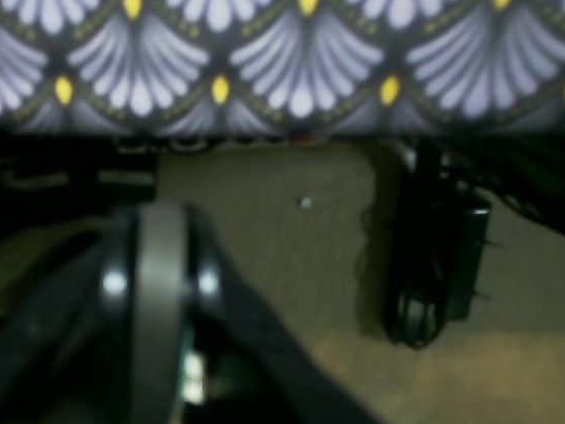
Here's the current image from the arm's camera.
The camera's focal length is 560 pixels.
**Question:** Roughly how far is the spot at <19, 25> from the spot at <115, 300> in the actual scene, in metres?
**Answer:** 0.078

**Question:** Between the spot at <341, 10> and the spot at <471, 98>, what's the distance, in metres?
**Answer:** 0.037

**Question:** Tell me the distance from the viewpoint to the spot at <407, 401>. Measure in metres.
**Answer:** 1.137

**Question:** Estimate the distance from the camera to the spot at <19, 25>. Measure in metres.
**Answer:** 0.129

